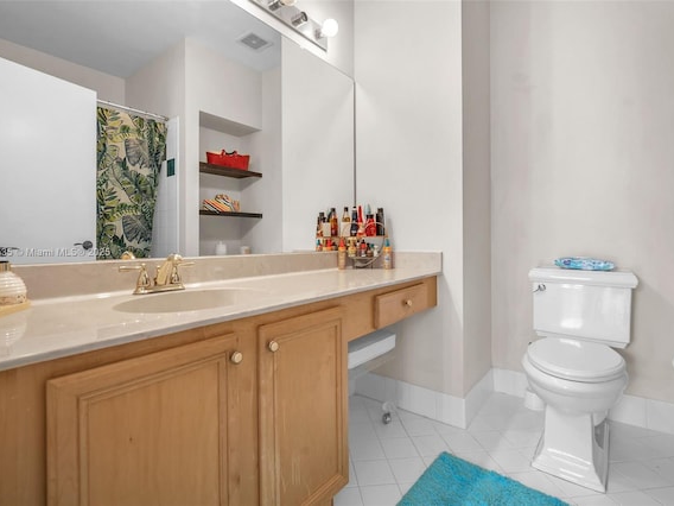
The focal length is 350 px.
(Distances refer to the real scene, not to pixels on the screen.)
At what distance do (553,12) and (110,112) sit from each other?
231 centimetres

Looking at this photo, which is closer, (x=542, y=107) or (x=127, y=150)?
(x=127, y=150)

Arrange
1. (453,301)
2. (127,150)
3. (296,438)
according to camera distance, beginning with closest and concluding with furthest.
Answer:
(296,438) → (127,150) → (453,301)

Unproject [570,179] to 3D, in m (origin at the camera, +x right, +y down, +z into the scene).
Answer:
(1.29, -0.40, 1.93)

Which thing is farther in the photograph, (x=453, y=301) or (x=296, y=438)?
(x=453, y=301)

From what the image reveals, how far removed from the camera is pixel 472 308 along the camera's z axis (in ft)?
6.23

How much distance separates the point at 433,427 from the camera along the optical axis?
5.89ft

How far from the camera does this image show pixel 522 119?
81.2 inches

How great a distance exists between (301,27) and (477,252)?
5.06 ft

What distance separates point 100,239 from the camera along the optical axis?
44.8 inches

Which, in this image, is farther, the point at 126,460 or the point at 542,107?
the point at 542,107

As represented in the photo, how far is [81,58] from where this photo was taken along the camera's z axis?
1091 mm

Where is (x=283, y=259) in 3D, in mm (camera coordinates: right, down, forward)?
(-267, 33, 1725)

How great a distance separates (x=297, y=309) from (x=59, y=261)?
73 cm

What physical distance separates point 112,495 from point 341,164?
1828mm

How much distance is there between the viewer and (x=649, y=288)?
1735mm

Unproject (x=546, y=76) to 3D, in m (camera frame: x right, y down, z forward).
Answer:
(1.20, -1.01, 2.00)

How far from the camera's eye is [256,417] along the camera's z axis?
0.90 meters

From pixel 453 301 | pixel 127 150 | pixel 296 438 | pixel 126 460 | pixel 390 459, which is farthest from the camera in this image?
pixel 453 301

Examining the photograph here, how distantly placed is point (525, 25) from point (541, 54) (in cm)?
21

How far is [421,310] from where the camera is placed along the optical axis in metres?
1.72

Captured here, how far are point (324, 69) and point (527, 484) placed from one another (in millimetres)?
2221

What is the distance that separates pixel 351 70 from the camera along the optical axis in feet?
7.20
